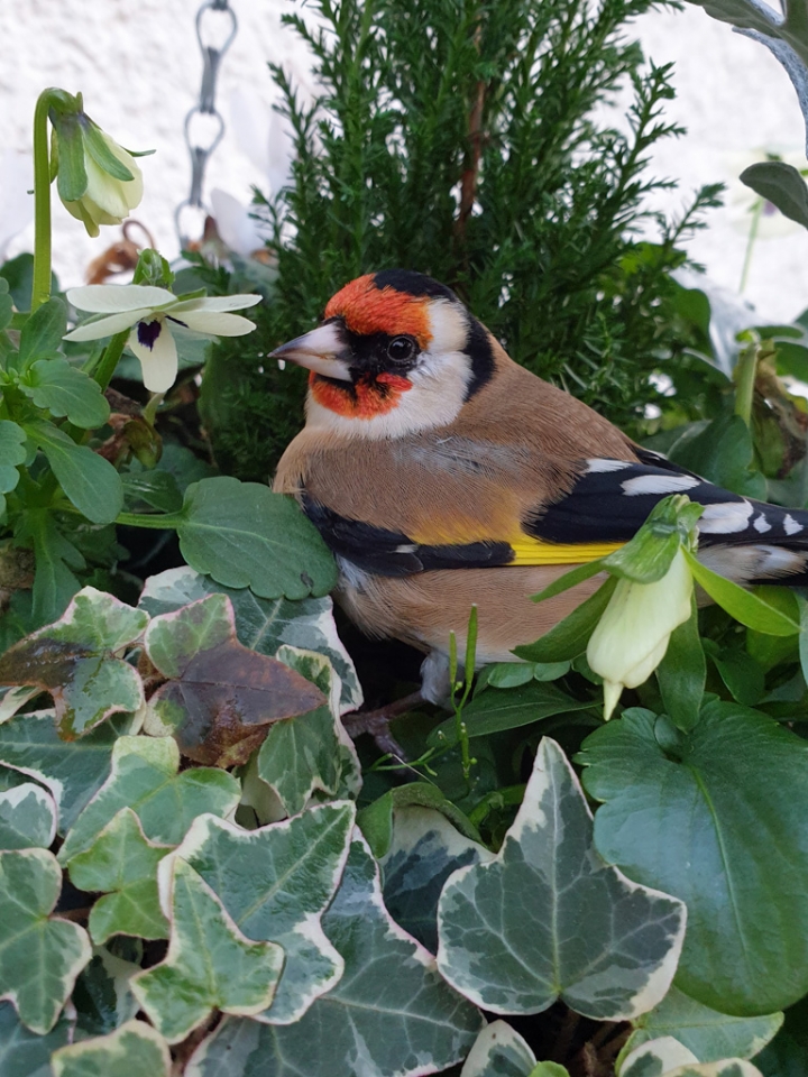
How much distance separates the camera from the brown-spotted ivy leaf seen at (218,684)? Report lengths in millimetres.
246 mm
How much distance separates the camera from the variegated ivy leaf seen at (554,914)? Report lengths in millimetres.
232 mm
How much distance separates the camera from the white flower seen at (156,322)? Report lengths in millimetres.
265 mm
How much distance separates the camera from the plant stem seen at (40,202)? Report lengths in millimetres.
269 mm
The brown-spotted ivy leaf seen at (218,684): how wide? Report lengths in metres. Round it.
0.03 m
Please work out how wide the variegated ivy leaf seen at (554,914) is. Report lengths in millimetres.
36 mm
